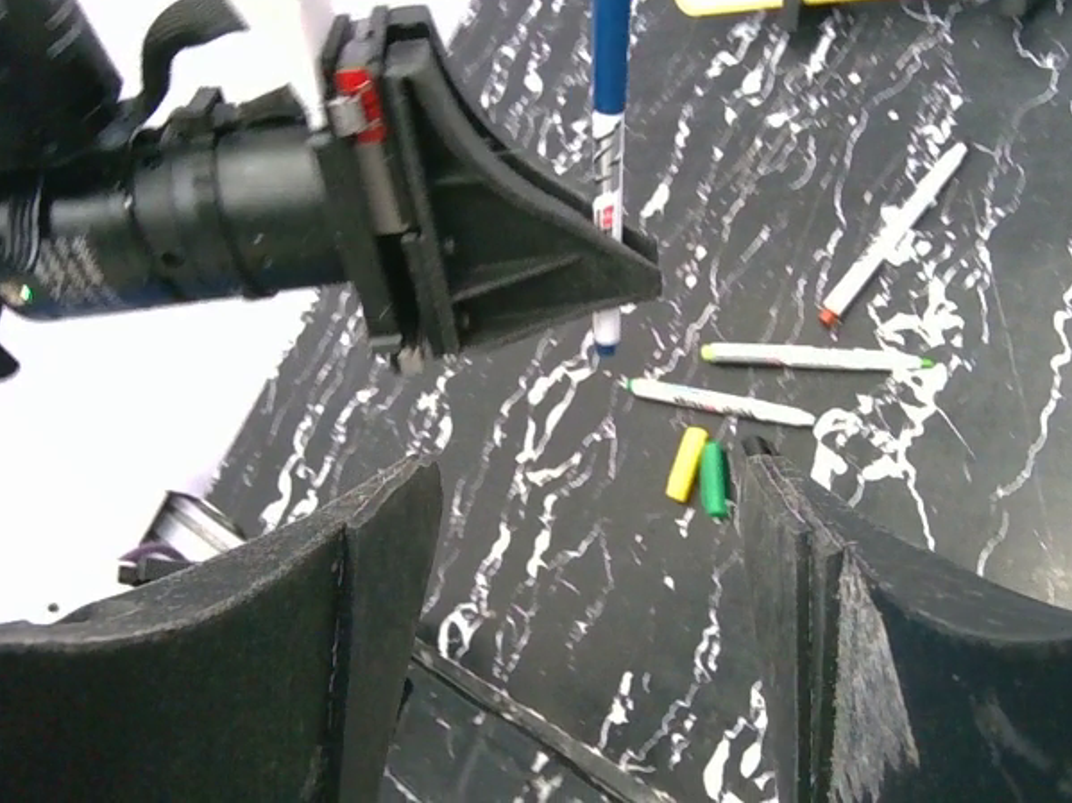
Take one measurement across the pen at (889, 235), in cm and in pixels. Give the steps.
Actual size ≈ 13.0 cm
Endpoints: (821, 322), (962, 144)
Size in the image = √((962 − 821)² + (322 − 144)²) = 227 px
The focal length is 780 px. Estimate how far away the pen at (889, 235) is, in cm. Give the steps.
Distance = focal length × actual size / size in the image = 780 × 13.0 / 227 = 44.7 cm
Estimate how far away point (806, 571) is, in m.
0.09
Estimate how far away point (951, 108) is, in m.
0.46
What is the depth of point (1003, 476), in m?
0.36
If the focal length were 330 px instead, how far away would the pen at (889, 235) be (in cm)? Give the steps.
Distance = focal length × actual size / size in the image = 330 × 13.0 / 227 = 18.9 cm
